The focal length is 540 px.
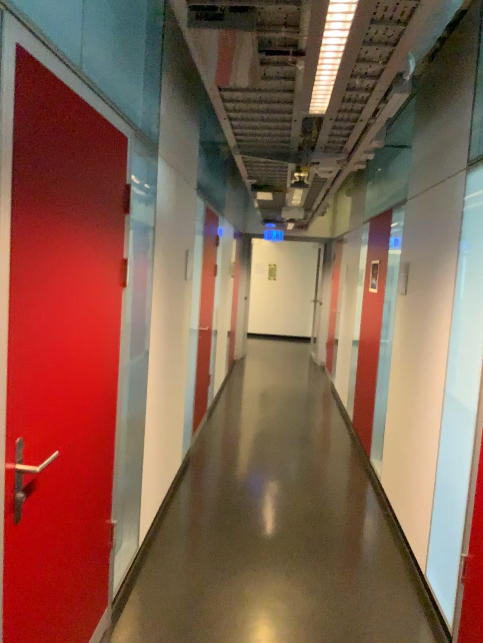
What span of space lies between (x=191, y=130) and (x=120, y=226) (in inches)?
56.5

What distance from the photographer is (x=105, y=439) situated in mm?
2215

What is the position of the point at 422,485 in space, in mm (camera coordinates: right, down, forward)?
(959, 898, 2848)

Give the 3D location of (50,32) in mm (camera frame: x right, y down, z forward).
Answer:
(-819, -1215, 2328)

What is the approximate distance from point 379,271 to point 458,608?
9.27ft

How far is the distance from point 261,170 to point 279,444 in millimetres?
2396

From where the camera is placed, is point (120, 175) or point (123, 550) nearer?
point (120, 175)

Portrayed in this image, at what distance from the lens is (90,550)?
208 cm

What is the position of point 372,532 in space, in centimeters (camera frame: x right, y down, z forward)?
(82, 136, 336)

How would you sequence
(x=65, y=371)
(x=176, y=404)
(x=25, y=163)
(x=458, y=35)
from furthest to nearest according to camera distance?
(x=176, y=404), (x=458, y=35), (x=65, y=371), (x=25, y=163)

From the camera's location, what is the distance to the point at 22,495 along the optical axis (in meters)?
1.44

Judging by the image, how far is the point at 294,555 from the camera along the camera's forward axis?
10.0 ft

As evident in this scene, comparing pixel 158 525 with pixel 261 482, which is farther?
pixel 261 482

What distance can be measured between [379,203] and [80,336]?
341 cm

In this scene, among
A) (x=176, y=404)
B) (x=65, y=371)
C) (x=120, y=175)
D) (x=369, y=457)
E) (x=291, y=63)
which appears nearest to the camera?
(x=65, y=371)

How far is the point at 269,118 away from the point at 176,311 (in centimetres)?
146

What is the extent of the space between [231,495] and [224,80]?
285cm

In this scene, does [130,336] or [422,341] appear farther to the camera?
[422,341]

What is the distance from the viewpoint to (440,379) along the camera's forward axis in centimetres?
267

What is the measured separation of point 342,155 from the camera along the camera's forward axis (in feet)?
10.5

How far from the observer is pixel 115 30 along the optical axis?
8.77ft

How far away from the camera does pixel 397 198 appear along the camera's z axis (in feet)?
13.0

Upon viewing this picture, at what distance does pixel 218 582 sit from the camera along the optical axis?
2746 mm
